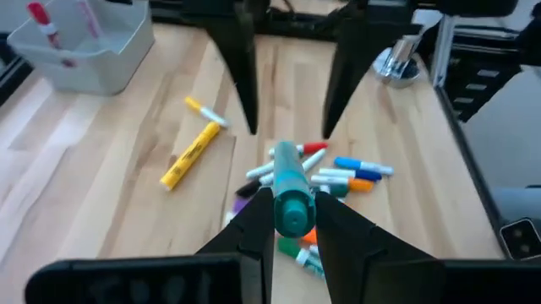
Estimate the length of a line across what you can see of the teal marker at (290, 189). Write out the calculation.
Actual size ≈ 1.4 cm
Edge pixels: (273, 190), (308, 189)
Size in the image = sqrt((308 - 273)^2 + (190 - 189)^2) = 35 px
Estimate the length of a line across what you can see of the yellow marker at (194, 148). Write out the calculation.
Actual size ≈ 11.5 cm
Edge pixels: (165, 185), (215, 123)
Size in the image = sqrt((215 - 165)^2 + (185 - 123)^2) = 80 px
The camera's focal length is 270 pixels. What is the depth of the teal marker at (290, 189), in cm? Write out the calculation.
Depth = focal length * actual size / size in the image = 270 * 1.4 / 35 = 10.8 cm
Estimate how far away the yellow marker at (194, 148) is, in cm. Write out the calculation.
Depth = focal length * actual size / size in the image = 270 * 11.5 / 80 = 38.8 cm
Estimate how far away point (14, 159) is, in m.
0.364
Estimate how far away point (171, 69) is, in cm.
49.2
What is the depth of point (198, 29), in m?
0.570
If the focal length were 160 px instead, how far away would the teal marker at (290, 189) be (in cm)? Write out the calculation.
Depth = focal length * actual size / size in the image = 160 * 1.4 / 35 = 6.4 cm
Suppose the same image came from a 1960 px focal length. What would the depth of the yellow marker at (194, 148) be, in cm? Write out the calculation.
Depth = focal length * actual size / size in the image = 1960 * 11.5 / 80 = 281.8 cm
